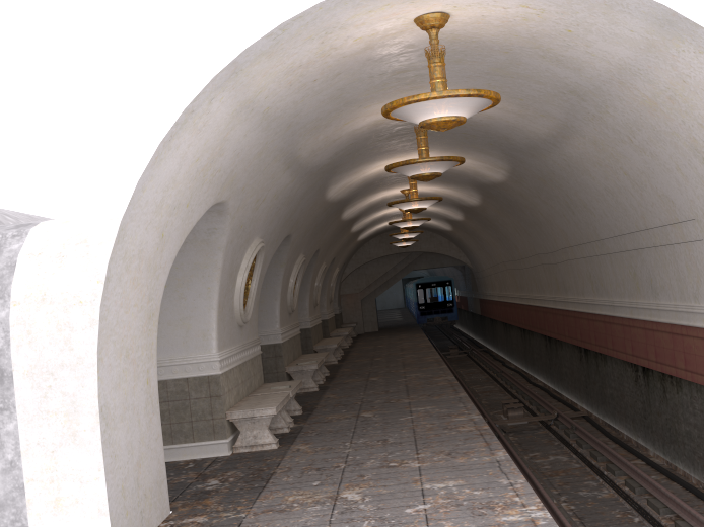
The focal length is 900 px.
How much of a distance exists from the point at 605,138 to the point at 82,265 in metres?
5.80

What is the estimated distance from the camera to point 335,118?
10396 mm

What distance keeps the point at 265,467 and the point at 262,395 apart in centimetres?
262

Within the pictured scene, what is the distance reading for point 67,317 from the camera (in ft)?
26.9

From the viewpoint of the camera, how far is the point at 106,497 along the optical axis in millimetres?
8078

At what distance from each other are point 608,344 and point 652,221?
4288mm

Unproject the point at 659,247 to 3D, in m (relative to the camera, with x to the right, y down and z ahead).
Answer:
(3.79, -0.20, 10.91)

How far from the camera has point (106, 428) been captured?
655cm

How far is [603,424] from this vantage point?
51.4 feet

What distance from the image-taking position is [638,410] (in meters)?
13.4

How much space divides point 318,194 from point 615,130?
625 centimetres

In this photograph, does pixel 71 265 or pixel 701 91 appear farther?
pixel 71 265

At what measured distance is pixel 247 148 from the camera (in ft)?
28.8

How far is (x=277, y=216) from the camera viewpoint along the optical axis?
42.7ft

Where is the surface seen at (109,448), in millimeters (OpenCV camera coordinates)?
(-1757, 1342, 6572)

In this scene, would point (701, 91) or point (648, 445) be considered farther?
point (648, 445)

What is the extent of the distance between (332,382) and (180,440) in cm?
751

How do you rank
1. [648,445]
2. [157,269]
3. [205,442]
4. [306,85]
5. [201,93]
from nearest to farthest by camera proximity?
[201,93] → [157,269] → [306,85] → [205,442] → [648,445]

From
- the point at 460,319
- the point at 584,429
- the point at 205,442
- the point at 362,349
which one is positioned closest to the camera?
the point at 205,442

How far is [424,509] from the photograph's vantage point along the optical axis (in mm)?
7102

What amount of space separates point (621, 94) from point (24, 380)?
20.1ft

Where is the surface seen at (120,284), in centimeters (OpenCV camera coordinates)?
(-173, 16, 683)
